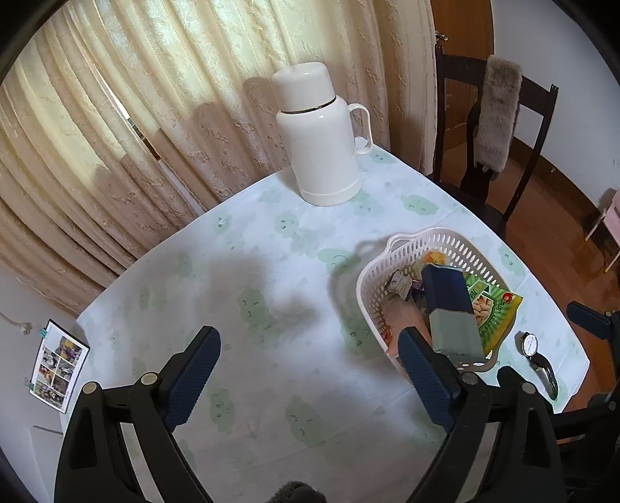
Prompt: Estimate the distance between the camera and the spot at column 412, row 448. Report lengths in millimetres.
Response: 199

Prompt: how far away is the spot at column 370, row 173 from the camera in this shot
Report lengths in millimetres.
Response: 453

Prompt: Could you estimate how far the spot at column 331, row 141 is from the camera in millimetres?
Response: 329

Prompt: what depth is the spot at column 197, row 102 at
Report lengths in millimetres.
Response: 643

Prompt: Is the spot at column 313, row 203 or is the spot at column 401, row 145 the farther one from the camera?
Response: spot at column 401, row 145

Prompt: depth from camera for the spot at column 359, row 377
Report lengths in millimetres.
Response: 267

